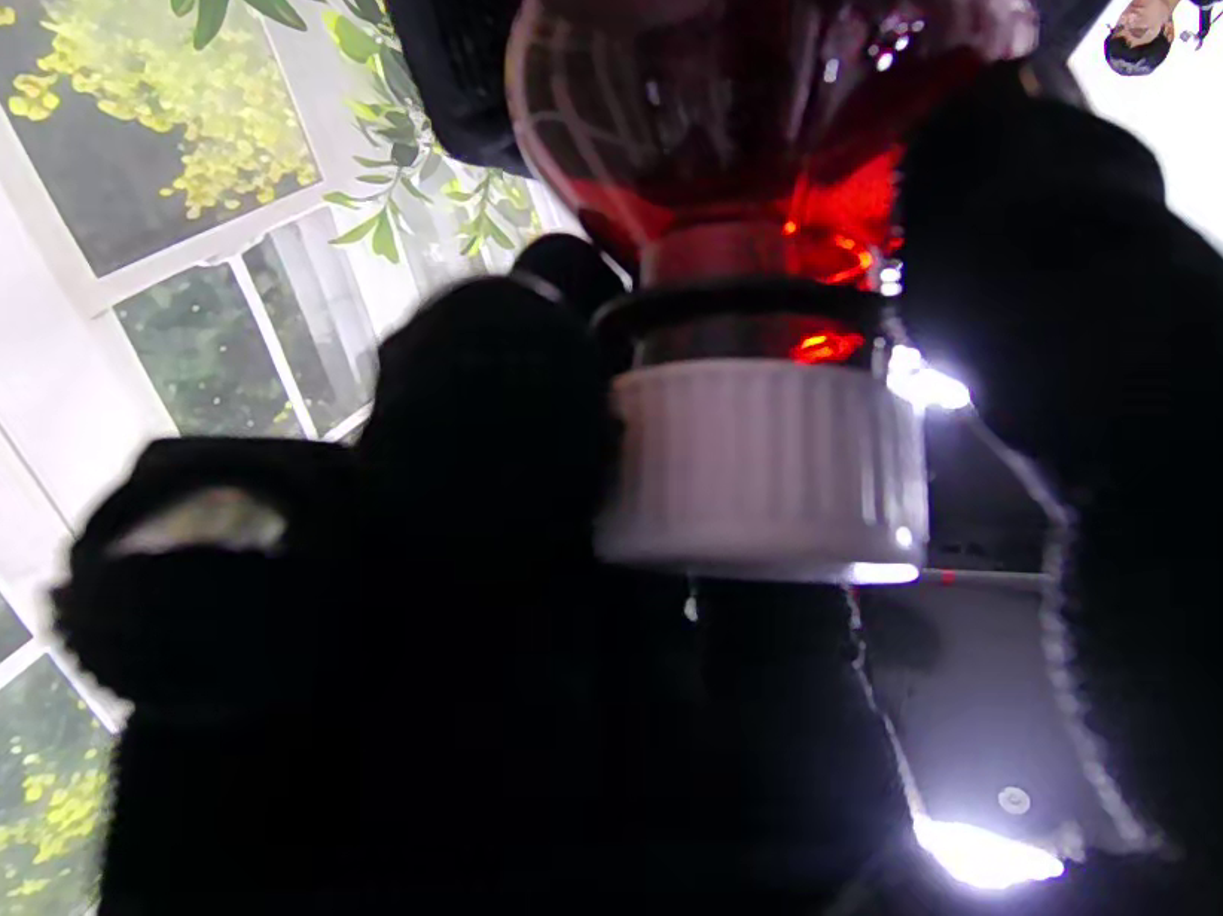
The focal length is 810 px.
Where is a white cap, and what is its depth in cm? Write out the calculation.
Position in the image: (771, 472)
Endpoints: (622, 459), (925, 481)
Size in pixels = √((925 − 622)² + (481 − 459)²) = 304 px
Real size ≈ 2.6 cm
Distance = focal length × real size / size in pixels = 810 × 2.6 / 304 = 6.9 cm
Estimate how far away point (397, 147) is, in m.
0.688
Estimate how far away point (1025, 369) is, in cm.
6.9
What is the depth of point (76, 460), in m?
0.483
